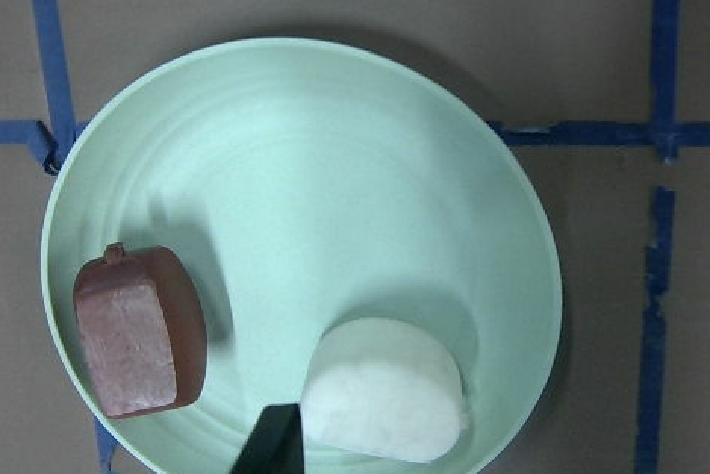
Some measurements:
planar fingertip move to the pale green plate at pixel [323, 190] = 6.4 cm to the left; 3.6 cm up
